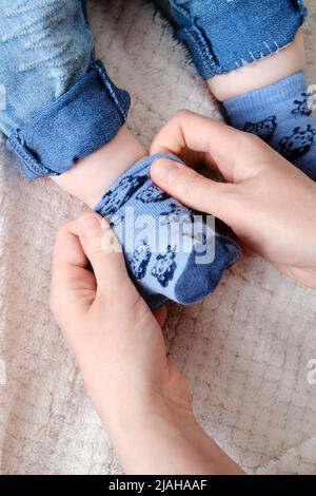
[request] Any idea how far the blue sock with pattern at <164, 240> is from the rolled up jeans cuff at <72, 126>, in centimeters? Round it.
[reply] A string stretched from the blue sock with pattern at <164, 240> to the rolled up jeans cuff at <72, 126> would measure 10 centimeters.
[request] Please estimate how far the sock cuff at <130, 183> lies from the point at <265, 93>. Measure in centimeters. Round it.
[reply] The 3D distance between the sock cuff at <130, 183> and the point at <265, 93> comes to 13 centimeters.
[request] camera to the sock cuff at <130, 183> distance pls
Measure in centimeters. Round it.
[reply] The camera sees the sock cuff at <130, 183> at a depth of 61 centimeters.
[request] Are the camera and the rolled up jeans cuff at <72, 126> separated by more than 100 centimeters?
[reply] No
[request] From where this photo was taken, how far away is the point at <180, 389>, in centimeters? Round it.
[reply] The estimated depth of the point at <180, 389> from the camera is 59 centimeters.
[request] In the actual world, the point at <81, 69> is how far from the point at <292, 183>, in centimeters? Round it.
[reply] Going straight from the point at <81, 69> to the point at <292, 183> covers 16 centimeters.
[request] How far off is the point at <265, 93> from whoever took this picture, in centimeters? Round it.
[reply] The distance between the lens and the point at <265, 93> is 65 centimeters.
